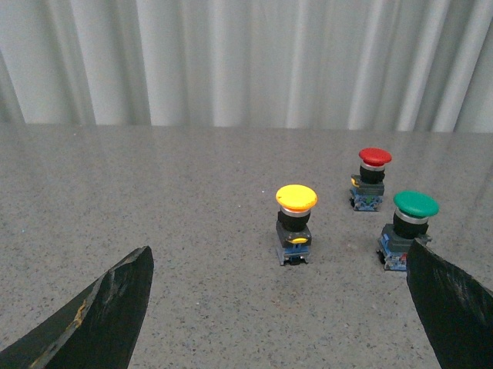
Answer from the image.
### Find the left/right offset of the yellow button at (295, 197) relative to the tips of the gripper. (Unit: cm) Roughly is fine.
right 4

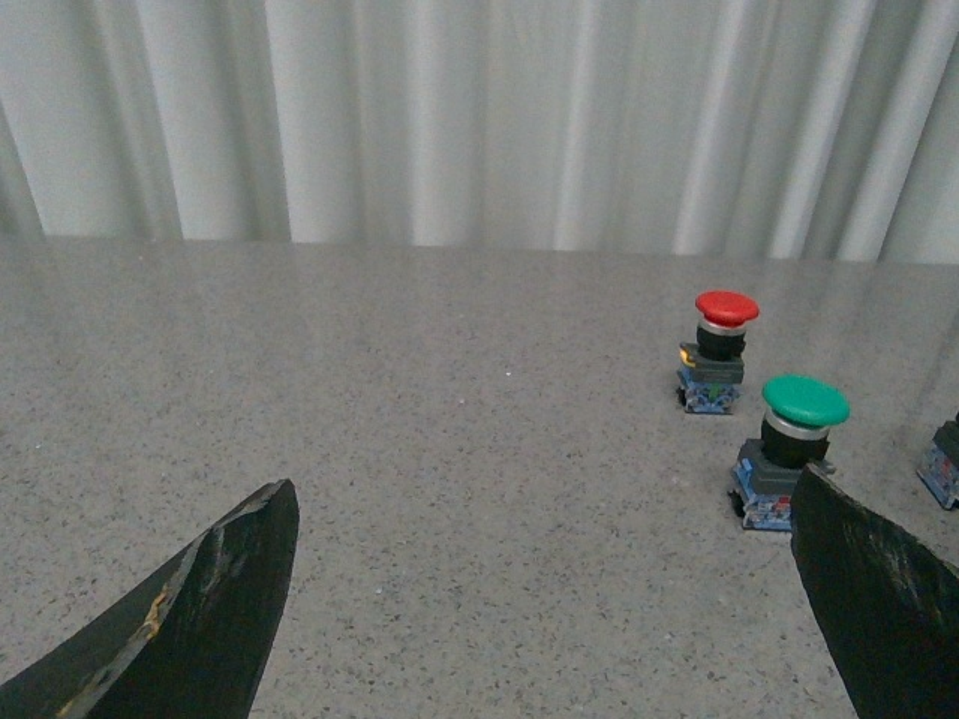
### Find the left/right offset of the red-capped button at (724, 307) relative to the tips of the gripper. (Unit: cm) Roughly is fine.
right 14

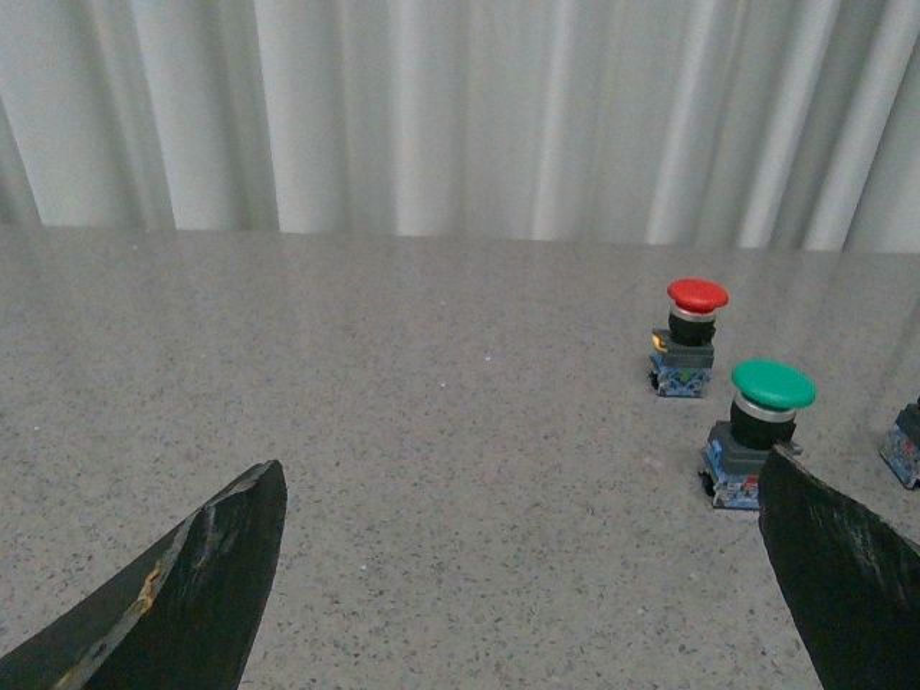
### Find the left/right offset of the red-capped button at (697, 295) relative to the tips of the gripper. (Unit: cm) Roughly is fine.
right 15

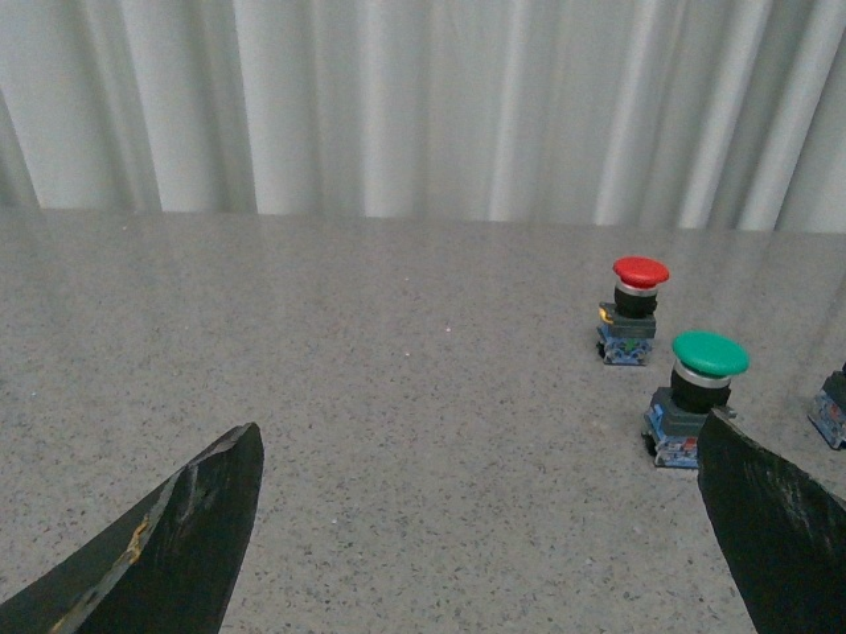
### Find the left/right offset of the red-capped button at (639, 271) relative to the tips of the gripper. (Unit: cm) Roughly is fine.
right 14

